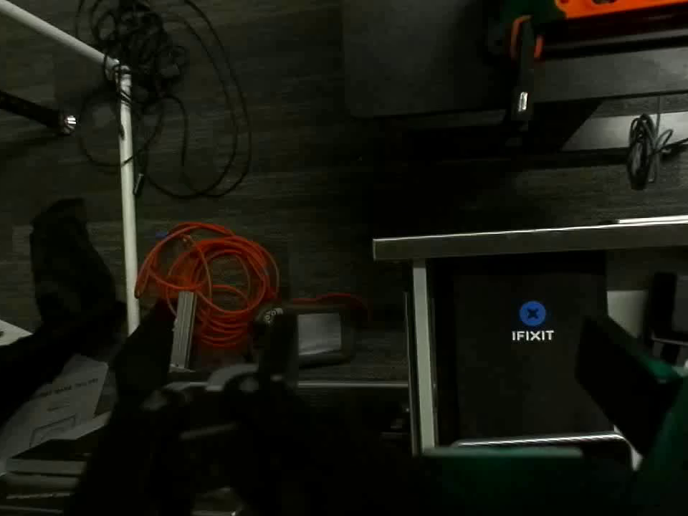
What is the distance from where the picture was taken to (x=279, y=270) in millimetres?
1379

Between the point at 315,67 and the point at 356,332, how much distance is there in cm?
68.5

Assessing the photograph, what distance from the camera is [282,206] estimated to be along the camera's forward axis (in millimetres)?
1373

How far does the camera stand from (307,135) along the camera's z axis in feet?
4.44

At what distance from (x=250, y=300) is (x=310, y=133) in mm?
458

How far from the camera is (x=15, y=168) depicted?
5.093 ft

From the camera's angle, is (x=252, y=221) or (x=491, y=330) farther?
(x=252, y=221)

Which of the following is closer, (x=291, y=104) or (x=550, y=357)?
(x=550, y=357)

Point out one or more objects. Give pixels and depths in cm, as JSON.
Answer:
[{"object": "black IFIXIT case", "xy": [532, 387], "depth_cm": 44.4}]

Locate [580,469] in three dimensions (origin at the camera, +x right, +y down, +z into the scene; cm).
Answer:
(4.1, 3.7, 9.2)

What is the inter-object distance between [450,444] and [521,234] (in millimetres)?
196

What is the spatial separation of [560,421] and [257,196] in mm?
1075

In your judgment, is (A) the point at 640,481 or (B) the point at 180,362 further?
(B) the point at 180,362

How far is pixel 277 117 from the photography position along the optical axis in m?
1.37

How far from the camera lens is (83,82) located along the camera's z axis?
148.7 centimetres

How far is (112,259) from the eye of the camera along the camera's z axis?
1.48 m

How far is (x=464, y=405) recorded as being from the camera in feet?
1.50

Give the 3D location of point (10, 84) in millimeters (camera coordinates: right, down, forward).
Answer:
(-986, -512, 1552)
